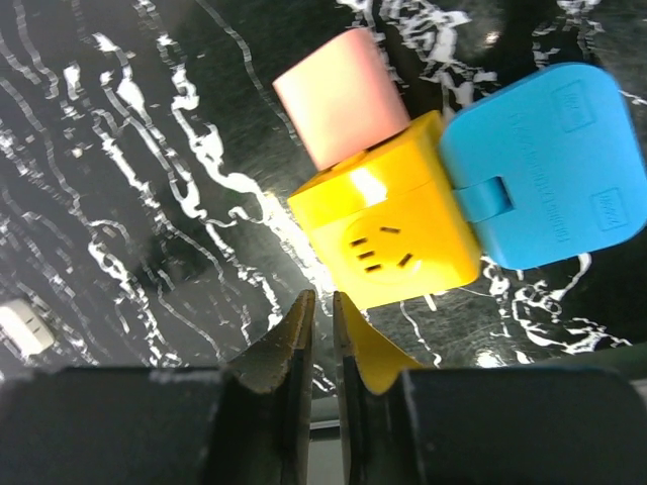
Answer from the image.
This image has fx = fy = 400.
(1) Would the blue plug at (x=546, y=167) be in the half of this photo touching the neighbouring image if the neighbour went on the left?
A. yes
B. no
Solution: B.
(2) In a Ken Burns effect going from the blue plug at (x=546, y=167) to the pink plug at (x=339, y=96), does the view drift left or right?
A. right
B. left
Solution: B.
